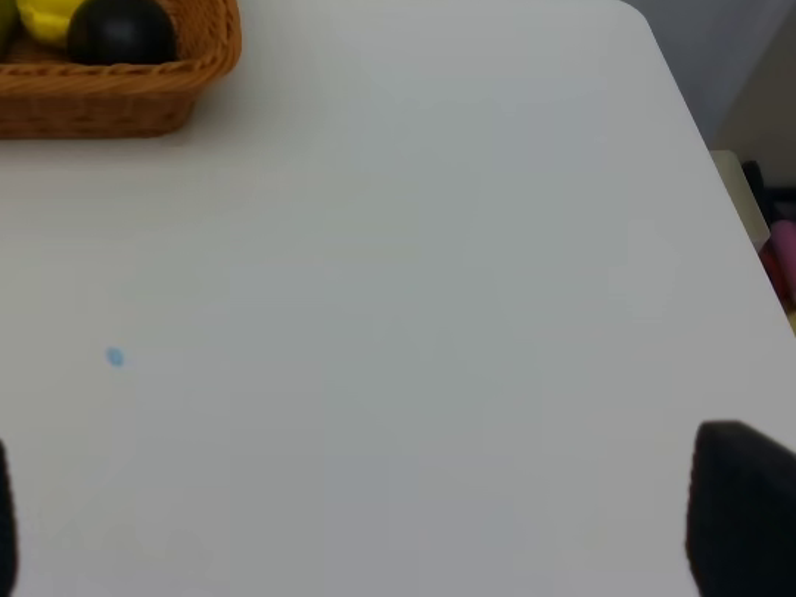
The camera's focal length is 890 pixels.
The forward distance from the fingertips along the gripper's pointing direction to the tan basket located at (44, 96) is 38 cm.
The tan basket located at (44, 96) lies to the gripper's left.
